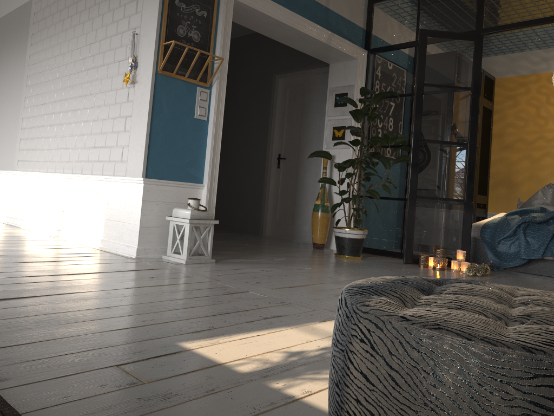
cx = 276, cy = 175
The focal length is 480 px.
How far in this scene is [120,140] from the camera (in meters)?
3.83

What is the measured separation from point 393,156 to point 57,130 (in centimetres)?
351

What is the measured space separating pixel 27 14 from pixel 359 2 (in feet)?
12.9

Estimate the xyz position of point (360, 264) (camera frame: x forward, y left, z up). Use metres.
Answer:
(4.35, -0.75, -0.81)

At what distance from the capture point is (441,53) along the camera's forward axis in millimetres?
4732

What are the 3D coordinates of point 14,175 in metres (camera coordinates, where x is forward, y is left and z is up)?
(5.46, 2.99, 0.00)

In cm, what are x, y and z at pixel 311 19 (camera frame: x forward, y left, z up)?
(498, -36, 162)

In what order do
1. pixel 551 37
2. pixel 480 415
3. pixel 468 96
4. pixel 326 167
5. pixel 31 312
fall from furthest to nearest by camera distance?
pixel 551 37 → pixel 326 167 → pixel 468 96 → pixel 31 312 → pixel 480 415

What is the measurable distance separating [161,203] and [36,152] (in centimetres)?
213

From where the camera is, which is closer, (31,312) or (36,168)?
(31,312)

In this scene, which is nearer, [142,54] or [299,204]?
[142,54]

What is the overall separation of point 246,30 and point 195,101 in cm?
360

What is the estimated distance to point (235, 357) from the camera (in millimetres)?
1542

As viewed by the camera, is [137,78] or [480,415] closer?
[480,415]

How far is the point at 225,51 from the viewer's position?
13.5ft

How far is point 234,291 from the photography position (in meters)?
2.60

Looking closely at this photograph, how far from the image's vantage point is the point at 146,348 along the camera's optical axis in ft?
5.09

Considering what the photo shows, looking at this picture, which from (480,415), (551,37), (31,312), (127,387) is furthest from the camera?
(551,37)

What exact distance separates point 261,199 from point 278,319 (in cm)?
474

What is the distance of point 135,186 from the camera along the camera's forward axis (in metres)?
3.66

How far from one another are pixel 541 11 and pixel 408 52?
1.33 m

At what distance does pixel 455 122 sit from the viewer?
470 centimetres

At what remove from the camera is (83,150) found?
426cm
